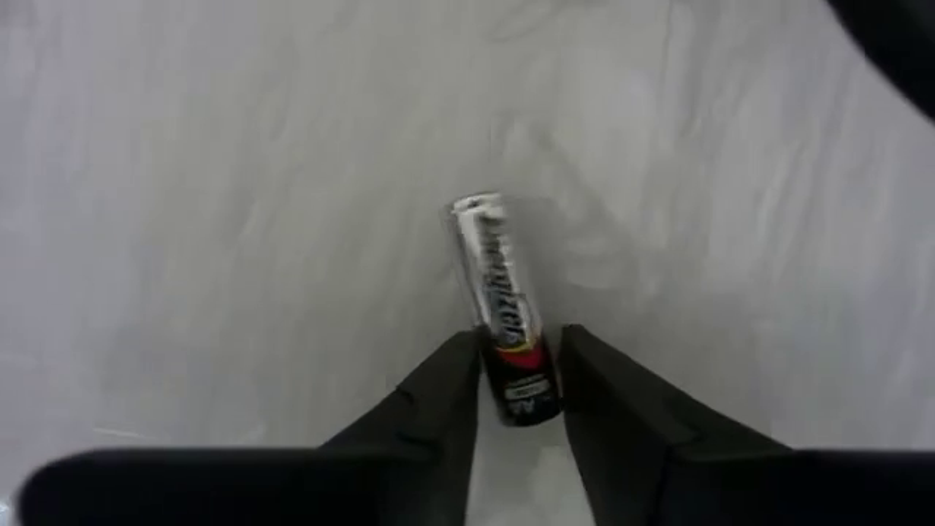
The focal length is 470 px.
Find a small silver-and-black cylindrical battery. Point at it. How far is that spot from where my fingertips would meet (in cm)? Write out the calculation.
Where the fingertips would meet: at (514, 350), depth ≈ 11.0 cm
Small silver-and-black cylindrical battery: at (504, 309), depth ≈ 9.2 cm
Ahead = object depth - fingertip depth = 9.2 - 11.0 = -1.8 cm
Right of the fingertips ≈ -0.3 cm
Down from the fingertips ≈ -1.1 cm
Straight-line distance = sqrt(ahead^2 + right^2 + down^2) = sqrt((-1.8)^2 + (-0.3)^2 + (-1.1)^2) = 2.1 cm
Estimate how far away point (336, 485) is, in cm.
3.5
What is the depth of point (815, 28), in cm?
9.2
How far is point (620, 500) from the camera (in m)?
0.072
